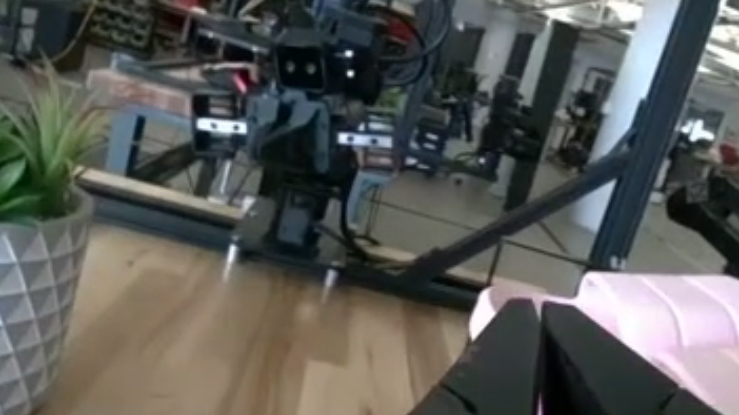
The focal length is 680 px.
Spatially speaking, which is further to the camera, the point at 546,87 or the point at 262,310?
the point at 546,87

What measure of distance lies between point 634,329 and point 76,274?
1.083 feet

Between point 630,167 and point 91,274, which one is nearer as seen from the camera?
point 91,274

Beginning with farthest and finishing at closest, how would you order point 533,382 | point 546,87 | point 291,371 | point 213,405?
point 546,87 > point 291,371 > point 213,405 > point 533,382

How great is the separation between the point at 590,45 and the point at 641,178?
431.9cm

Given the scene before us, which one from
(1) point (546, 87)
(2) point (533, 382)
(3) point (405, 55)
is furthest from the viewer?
(1) point (546, 87)

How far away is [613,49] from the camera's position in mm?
4700

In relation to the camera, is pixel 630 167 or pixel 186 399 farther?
pixel 630 167

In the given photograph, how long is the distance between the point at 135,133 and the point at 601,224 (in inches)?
54.17

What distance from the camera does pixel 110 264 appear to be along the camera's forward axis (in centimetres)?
66.3

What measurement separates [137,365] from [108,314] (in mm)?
78

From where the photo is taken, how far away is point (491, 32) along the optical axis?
190.15 inches

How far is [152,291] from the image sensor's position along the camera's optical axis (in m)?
0.630

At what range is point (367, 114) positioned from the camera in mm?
632

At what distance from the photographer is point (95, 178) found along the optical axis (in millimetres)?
852

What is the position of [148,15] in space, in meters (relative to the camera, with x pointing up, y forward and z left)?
(1.427, 5.433, 1.607)

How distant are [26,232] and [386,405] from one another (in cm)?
28.0

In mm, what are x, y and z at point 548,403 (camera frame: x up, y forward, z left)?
(-26, 88, -24)

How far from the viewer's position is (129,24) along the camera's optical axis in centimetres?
544.4

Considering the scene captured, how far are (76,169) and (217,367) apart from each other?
18.0cm

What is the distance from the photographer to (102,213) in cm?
78.0

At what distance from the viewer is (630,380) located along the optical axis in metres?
0.072

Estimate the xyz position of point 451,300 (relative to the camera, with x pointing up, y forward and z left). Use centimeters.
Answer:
(-10.7, 78.4, -9.7)
